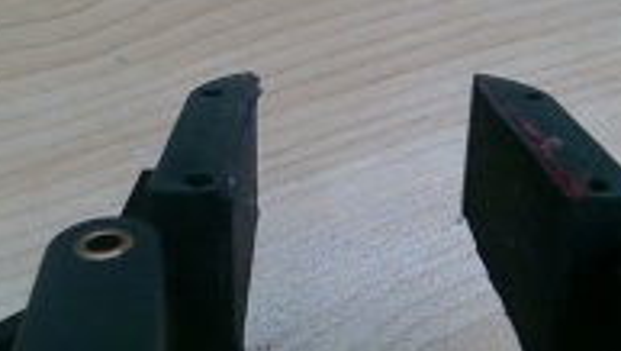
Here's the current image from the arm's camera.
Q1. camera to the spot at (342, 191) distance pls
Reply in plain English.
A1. From the viewpoint of this photo, the spot at (342, 191) is 15.7 cm away.

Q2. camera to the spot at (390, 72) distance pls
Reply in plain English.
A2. From the viewpoint of this photo, the spot at (390, 72) is 18.1 cm away.

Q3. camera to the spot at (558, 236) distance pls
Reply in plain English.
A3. From the viewpoint of this photo, the spot at (558, 236) is 7.6 cm away.

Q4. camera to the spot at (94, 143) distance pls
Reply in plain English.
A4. From the viewpoint of this photo, the spot at (94, 143) is 15.9 cm away.

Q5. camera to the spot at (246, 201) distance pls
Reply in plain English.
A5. From the viewpoint of this photo, the spot at (246, 201) is 8.8 cm away.

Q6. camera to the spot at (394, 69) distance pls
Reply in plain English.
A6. From the viewpoint of this photo, the spot at (394, 69) is 18.2 cm away.

